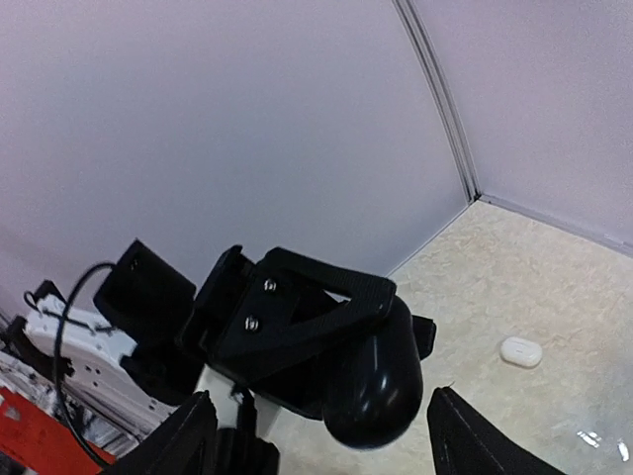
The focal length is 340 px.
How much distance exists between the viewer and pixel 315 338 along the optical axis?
119 mm

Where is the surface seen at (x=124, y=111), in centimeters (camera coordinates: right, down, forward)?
(-31.2, -20.1, 45.6)

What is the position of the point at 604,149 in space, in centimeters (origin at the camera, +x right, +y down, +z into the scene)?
(47.5, -14.3, 40.6)

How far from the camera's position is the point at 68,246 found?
479 millimetres

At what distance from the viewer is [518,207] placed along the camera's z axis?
671 millimetres

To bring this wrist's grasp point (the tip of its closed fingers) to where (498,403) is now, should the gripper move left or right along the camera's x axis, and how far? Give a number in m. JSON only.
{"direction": "right", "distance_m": 0.253}

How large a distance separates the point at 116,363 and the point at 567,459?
1.733 ft

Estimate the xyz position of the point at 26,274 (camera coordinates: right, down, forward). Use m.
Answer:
(-0.533, 0.070, 0.454)

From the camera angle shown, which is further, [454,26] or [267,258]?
[454,26]

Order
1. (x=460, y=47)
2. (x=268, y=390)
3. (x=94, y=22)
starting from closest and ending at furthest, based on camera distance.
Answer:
(x=268, y=390)
(x=94, y=22)
(x=460, y=47)

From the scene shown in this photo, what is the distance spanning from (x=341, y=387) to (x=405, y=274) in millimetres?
617

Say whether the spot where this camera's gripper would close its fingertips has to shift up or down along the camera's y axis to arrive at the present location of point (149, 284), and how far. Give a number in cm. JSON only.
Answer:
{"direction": "up", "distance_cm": 2.0}

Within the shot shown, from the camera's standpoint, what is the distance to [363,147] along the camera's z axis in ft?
2.14

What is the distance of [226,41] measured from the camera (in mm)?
485

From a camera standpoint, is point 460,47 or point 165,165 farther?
point 460,47

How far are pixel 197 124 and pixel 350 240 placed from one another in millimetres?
382

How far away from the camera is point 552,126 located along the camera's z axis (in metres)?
0.48

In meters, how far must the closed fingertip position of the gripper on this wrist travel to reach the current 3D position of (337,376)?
0.02

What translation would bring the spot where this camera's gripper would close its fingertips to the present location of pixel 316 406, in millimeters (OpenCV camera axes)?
(-2, 33, 63)

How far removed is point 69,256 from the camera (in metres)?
0.48

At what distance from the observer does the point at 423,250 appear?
0.72 metres

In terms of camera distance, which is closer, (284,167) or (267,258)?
(267,258)

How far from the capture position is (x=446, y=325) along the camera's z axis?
0.54 meters

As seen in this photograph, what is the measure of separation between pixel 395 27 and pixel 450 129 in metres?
0.27

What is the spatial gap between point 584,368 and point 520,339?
0.11m

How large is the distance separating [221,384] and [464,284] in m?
0.54

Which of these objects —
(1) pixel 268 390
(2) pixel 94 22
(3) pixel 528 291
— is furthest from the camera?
(3) pixel 528 291
